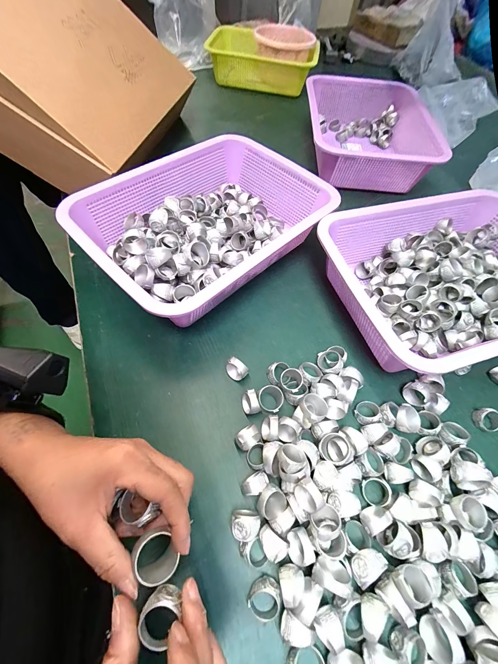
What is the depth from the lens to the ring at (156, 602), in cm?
15.1
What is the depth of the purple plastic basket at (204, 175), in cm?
37.9
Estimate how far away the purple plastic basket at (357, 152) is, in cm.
55.0
